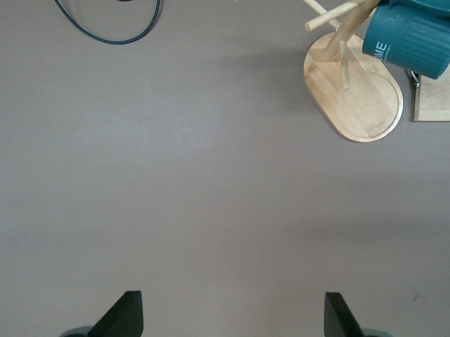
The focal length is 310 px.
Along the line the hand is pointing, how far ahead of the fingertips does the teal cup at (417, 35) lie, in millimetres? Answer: Roughly 191 millimetres.
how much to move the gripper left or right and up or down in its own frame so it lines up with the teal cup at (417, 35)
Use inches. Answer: Right 7.5 inches, up 8.7 inches.
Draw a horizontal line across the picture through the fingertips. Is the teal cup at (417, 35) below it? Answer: No.
